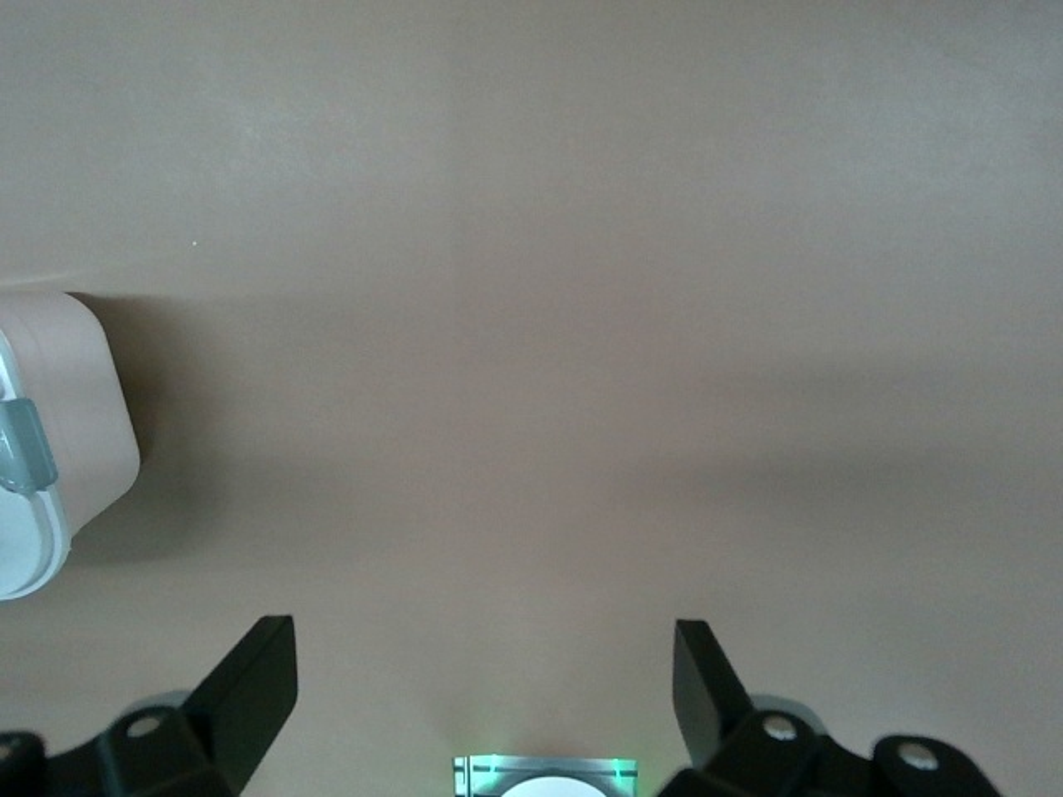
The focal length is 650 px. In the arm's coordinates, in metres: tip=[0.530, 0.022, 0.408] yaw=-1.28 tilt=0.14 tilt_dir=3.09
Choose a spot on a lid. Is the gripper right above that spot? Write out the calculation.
Lid: pixel (35, 535)
Going straight down, the gripper lands at: (539, 356)
Error right in the picture ≈ -0.353 m
Error up in the picture ≈ -0.100 m
Picture right, in the arm's axes = (cos(yaw), sin(yaw)) = (cos(-1.28), sin(-1.28)) = (0.287, -0.958)
Picture up, in the arm's axes = (-sin(yaw), cos(yaw)) = (0.958, 0.287)
Move = error right · picture right + error up · picture up = -0.353 · (0.287, -0.958) + (-0.100) · (0.958, 0.287) = (-0.197, 0.309) m
Goal = tip + move = (0.530, 0.022) + (-0.197, 0.309) = (0.333, 0.331) m
Length of the move = √((-0.197)² + 0.309²) = 0.366 m
Lined up (within 0.02 m)? 0.366 ≥ 0.02, so no
